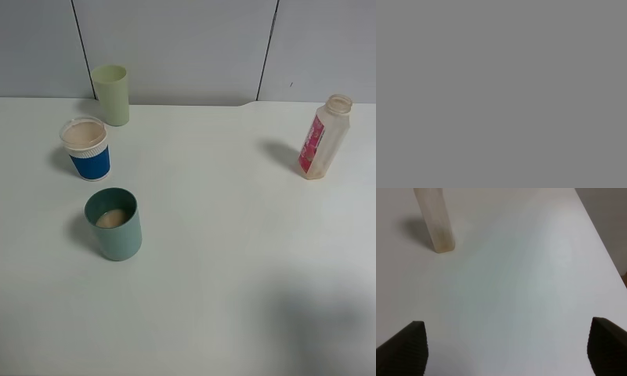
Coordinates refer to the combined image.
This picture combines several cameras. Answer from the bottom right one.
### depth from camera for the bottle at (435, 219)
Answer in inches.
14.4 in

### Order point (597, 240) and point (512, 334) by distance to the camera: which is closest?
point (512, 334)

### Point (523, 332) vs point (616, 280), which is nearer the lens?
point (523, 332)

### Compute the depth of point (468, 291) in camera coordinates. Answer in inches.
14.7 in

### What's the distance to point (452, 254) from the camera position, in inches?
16.6 in

